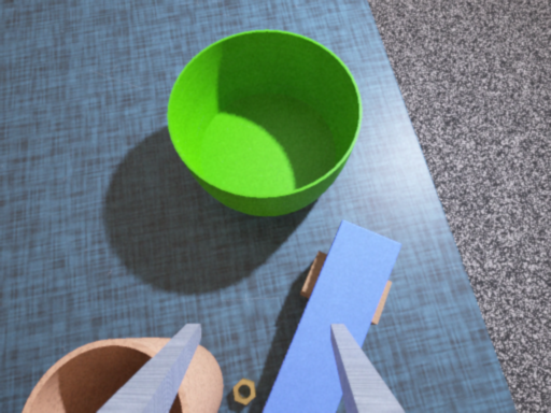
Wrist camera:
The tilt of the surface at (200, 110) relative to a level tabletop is 80°.
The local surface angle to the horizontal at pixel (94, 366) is 89°.
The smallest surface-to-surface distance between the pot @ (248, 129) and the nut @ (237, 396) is 5.2 inches.
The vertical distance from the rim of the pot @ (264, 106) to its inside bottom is 2.9 inches.
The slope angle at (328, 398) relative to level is 12°.
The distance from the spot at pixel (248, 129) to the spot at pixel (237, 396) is 9.3 inches.
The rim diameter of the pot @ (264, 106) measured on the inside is 5.8 inches.
